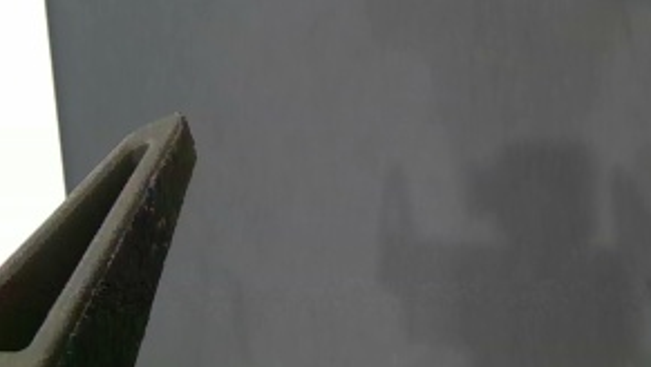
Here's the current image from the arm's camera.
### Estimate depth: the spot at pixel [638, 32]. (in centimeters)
~31.4 cm

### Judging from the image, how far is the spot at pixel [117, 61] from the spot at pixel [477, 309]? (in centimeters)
~22.2 cm

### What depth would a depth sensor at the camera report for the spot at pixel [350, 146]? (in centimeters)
~35.7 cm

